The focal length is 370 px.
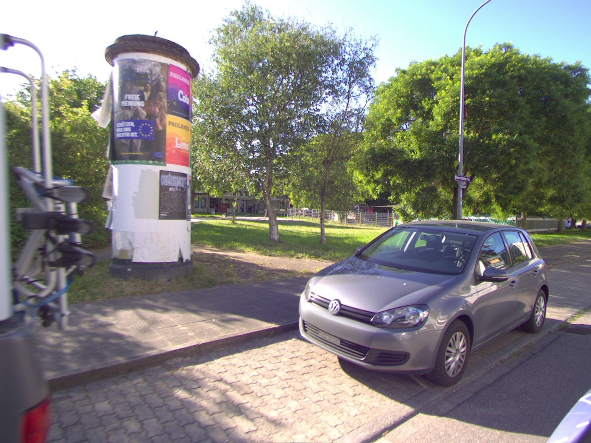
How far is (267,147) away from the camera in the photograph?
38.9 ft

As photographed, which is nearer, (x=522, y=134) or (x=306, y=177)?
(x=306, y=177)

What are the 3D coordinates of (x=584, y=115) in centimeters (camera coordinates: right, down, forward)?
(1083, -382, 1363)

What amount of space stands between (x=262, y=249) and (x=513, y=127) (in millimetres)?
9729

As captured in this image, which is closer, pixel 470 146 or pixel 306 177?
pixel 306 177

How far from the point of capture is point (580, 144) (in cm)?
1382

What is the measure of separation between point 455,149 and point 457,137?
0.43 m

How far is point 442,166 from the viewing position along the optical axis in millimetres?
13602

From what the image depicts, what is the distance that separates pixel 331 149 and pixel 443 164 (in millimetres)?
4200

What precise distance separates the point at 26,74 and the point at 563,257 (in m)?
15.4

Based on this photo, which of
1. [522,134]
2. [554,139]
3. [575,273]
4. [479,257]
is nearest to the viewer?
[479,257]

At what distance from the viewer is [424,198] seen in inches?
568

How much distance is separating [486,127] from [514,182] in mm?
2253

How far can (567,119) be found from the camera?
13.6m

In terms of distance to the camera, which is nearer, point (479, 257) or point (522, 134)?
point (479, 257)

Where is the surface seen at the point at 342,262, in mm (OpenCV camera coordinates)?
(592, 492, 4571)

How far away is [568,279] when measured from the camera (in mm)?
9211

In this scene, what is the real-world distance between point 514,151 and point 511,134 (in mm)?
581

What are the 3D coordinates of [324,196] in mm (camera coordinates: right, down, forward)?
(1166, -919, 14214)

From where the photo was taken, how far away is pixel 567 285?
27.8ft

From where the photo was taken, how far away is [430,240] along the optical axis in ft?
17.5

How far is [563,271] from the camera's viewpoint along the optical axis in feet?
34.3

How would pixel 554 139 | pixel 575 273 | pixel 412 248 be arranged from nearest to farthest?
1. pixel 412 248
2. pixel 575 273
3. pixel 554 139
